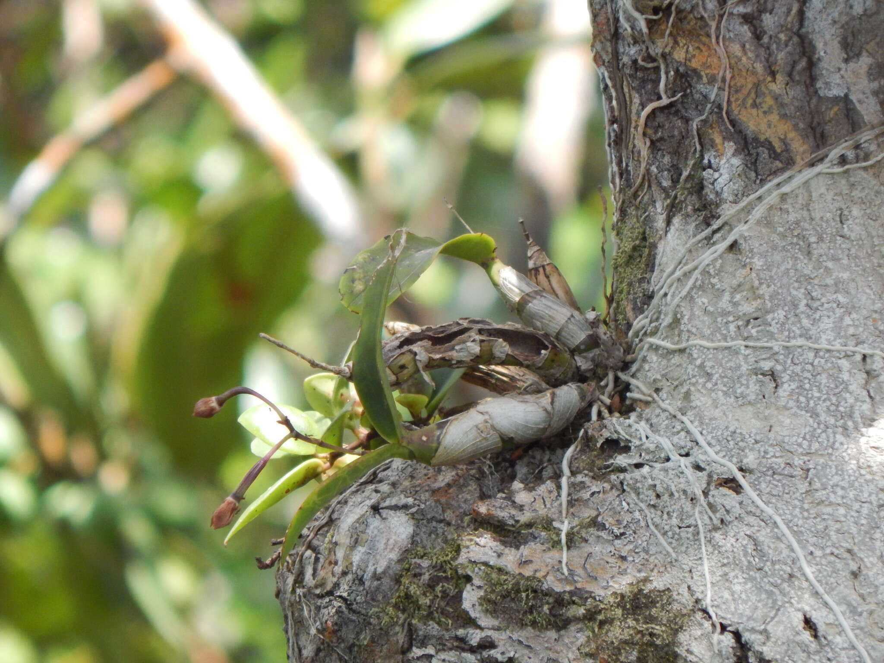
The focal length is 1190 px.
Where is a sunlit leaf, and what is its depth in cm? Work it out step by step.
Position in the image: (372, 355)
Endpoints: (377, 433), (393, 235)
Size in the image = sqrt((393 - 377)**2 + (433 - 235)**2) = 199 px
Actual size ~ 5.5 cm
Depth = focal length * actual size / size in the image = 1190 * 5.5 / 199 = 32.9 cm
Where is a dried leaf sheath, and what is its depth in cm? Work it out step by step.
Position in the image: (476, 350)
Endpoints: (383, 346), (570, 354)
Size in the image = sqrt((570 - 383)**2 + (354 - 346)**2) = 187 px
Actual size ~ 5.8 cm
Depth = focal length * actual size / size in the image = 1190 * 5.8 / 187 = 36.9 cm
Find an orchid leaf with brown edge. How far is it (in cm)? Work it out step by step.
Position in the image: (408, 263)
Endpoints: (338, 286), (490, 237)
Size in the image = sqrt((490 - 338)**2 + (286 - 237)**2) = 160 px
Actual size ~ 4.9 cm
Depth = focal length * actual size / size in the image = 1190 * 4.9 / 160 = 36.4 cm
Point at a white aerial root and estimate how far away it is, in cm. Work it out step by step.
Position in the image: (568, 475)
Endpoints: (561, 570), (611, 370)
Size in the image = sqrt((611 - 561)**2 + (570 - 370)**2) = 206 px
Actual size ~ 6.1 cm
Depth = focal length * actual size / size in the image = 1190 * 6.1 / 206 = 35.2 cm
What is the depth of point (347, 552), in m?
0.35
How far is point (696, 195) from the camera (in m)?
0.36
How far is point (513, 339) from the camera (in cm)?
37.4
